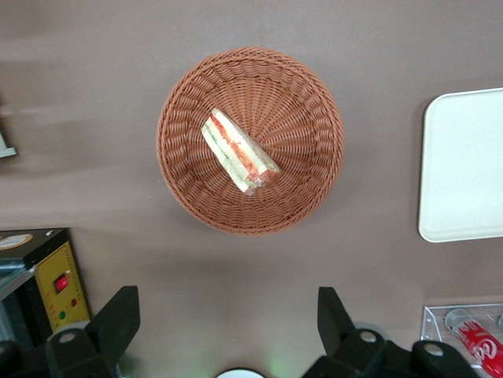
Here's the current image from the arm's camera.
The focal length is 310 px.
How far sideways must you move the gripper to be aligned with the reddish-brown wicker basket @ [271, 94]? Answer: 43 millimeters to the right.
To line the tool tip up with the reddish-brown wicker basket, do you move up or down in the image? Answer: Nudge it up.
How far past the fingertips, in the pointing direction, is the reddish-brown wicker basket? Answer: About 356 millimeters, forward only.
